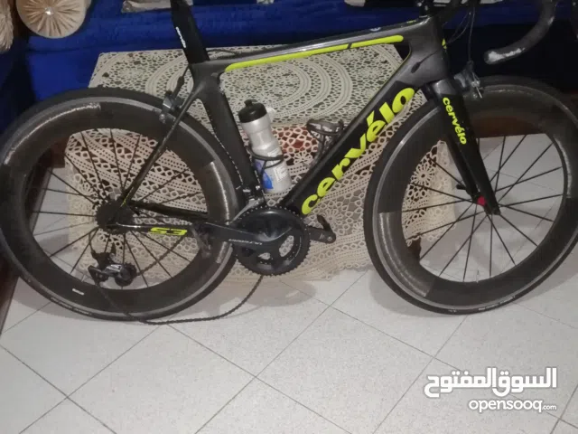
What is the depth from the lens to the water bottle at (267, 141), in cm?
163.8
